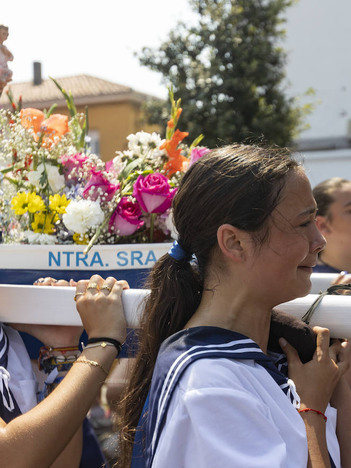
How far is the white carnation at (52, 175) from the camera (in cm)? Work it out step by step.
Edges: (27, 177), (64, 178)
True span: about 10.9 cm
Span in pixels = sqrt((64 - 27)^2 + (178 - 177)^2) = 37 px
Focal length: about 630 px
Distance from the camera = focal length * true span / span in pixels = 630 * 10.9 / 37 = 185.6 cm
